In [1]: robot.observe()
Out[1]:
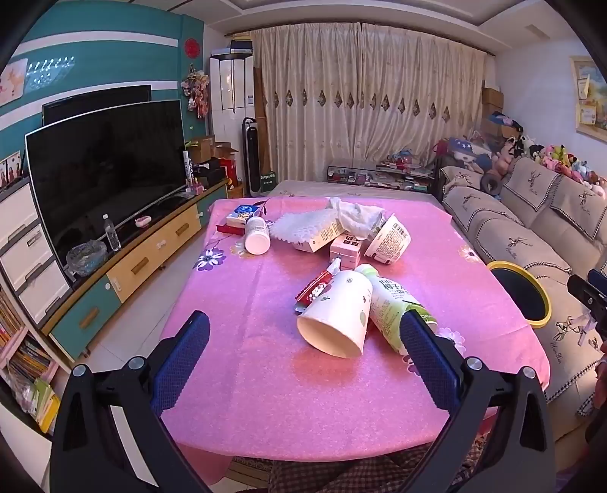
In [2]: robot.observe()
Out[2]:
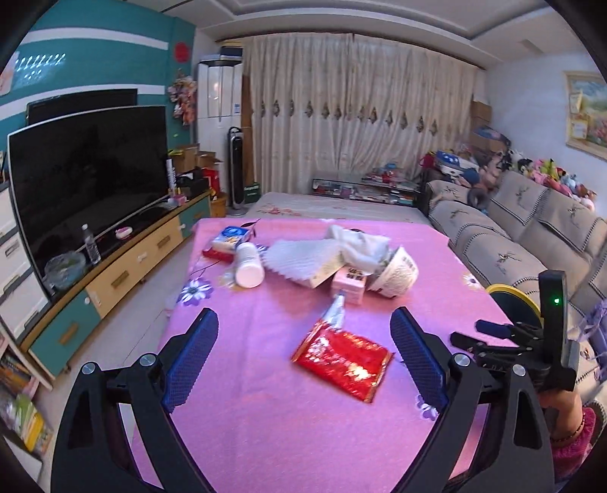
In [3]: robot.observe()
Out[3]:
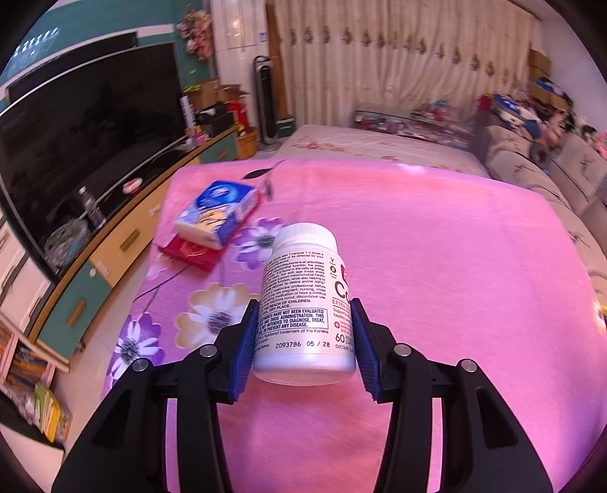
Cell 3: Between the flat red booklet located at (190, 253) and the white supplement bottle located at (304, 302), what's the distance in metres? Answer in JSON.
{"estimate_m": 0.131}
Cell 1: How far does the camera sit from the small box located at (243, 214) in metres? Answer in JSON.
{"estimate_m": 0.518}
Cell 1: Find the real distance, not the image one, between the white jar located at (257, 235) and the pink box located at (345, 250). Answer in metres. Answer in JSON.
{"estimate_m": 0.158}
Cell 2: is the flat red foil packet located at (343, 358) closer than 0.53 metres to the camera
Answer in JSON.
{"estimate": true}
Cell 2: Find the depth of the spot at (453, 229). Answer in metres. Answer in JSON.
{"estimate_m": 1.559}
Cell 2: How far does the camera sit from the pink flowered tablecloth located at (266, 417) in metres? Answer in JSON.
{"estimate_m": 0.198}
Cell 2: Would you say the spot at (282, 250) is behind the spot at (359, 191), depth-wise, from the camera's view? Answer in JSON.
{"estimate": false}
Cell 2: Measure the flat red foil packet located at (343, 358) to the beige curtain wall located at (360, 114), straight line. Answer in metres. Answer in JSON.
{"estimate_m": 2.882}
